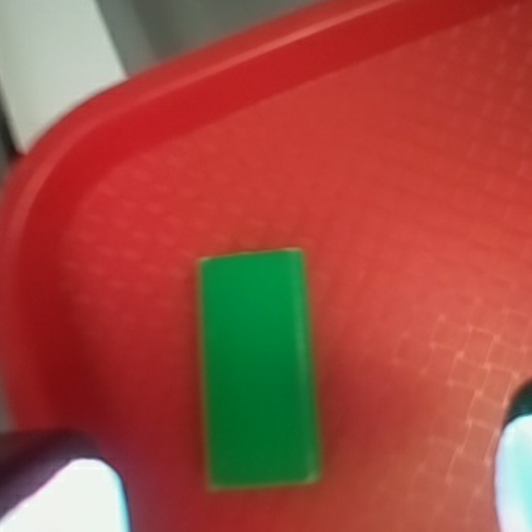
The green block at (258, 368), length end to end?
Answer:
around 6.0 cm
What's the actual width across the green block at (258, 368)?
Answer:
around 2.9 cm
